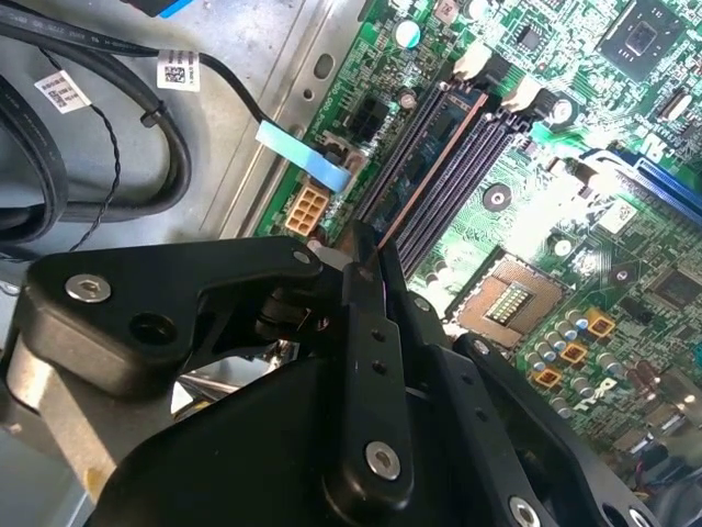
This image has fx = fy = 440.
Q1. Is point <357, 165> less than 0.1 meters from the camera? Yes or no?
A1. no

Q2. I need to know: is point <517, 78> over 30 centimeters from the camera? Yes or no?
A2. no

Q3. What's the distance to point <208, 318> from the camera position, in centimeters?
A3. 9.1 centimeters

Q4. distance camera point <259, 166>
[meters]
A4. 0.178 meters

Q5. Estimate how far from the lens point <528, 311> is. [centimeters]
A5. 20.3 centimeters

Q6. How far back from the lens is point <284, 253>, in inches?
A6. 4.3 inches

